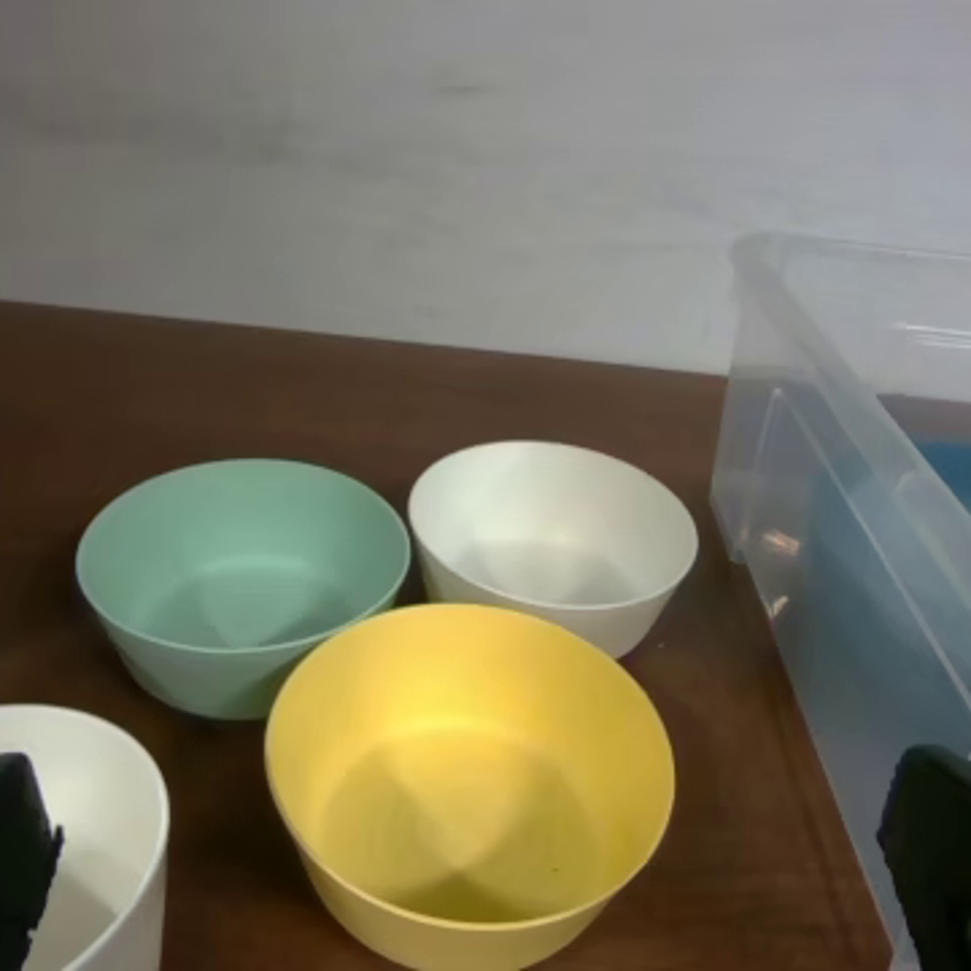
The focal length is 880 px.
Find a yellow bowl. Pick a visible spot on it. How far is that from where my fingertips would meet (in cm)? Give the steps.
Where the fingertips would meet: pixel (469, 797), depth ≈ 9.5 cm
Yellow bowl: pixel (465, 737), depth ≈ 30.7 cm
Forward = object depth - fingertip depth = 30.7 - 9.5 = 21.2 cm
Right of the fingertips ≈ -0.4 cm
Down from the fingertips ≈ 5.4 cm
Straight-line distance = √(forward² + right² + down²) = √(21.2² + (-0.4)² + 5.4²) = 21.9 cm
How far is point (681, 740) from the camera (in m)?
0.326
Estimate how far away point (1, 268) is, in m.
0.605
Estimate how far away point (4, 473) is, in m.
0.435
